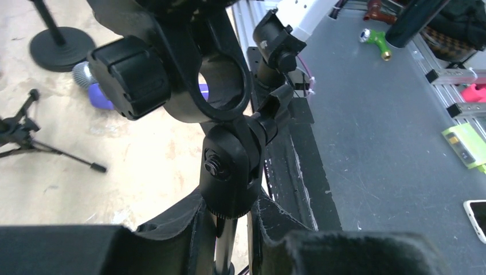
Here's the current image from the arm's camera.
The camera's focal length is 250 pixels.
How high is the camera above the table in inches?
The camera is 15.8 inches above the table.
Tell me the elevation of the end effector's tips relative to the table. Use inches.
To bring its tips level with the table, the hand must descend 10.3 inches.
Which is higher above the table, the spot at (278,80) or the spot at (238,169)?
The one that's higher is the spot at (238,169).
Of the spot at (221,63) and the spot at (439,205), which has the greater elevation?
Of the spot at (221,63) and the spot at (439,205), the spot at (221,63) is higher.
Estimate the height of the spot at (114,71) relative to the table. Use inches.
Measured up from the table, the spot at (114,71) is at 13.8 inches.
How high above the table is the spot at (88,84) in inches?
Relative to the table, the height of the spot at (88,84) is 1.2 inches.
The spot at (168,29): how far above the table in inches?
Measured up from the table, the spot at (168,29) is at 14.0 inches.
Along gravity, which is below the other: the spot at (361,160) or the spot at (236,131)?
The one that's lower is the spot at (361,160).
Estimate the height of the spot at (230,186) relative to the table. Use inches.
Measured up from the table, the spot at (230,186) is at 12.5 inches.
